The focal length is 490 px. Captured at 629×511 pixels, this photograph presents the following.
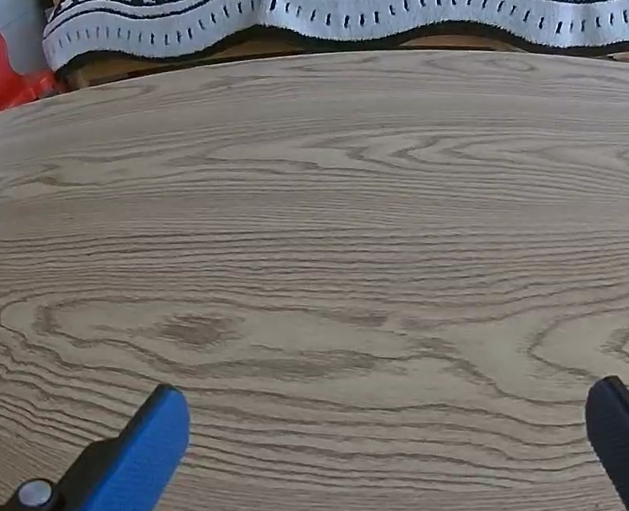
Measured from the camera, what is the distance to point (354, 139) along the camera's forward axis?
0.393 m

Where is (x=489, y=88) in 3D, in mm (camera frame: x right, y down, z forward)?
(163, -161, 428)

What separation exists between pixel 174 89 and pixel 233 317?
34.9cm

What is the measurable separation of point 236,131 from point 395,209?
0.183m

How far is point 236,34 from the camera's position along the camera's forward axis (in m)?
0.959

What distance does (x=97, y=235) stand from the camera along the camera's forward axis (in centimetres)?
35.8

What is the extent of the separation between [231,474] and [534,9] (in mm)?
957

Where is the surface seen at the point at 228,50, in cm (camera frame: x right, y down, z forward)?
(-19.7, -43.7, 98.7)

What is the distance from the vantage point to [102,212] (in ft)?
1.238

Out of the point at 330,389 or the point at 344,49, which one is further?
the point at 344,49

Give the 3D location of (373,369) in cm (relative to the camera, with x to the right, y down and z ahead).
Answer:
(2.9, 5.8, 24.3)

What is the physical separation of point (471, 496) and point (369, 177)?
0.770ft

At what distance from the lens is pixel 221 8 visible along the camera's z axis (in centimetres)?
93.0

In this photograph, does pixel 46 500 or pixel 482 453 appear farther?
pixel 482 453

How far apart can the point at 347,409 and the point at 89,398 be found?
150 millimetres

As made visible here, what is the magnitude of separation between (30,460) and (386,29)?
93.3 cm

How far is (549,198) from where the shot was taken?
1.018ft

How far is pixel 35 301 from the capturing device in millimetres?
318

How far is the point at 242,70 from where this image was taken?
527 mm

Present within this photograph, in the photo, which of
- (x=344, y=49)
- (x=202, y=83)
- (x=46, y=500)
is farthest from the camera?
(x=344, y=49)

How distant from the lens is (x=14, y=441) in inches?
9.42

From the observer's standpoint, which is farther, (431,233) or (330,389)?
(431,233)

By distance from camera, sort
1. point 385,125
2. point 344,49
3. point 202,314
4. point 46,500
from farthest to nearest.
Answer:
point 344,49 > point 385,125 > point 202,314 > point 46,500
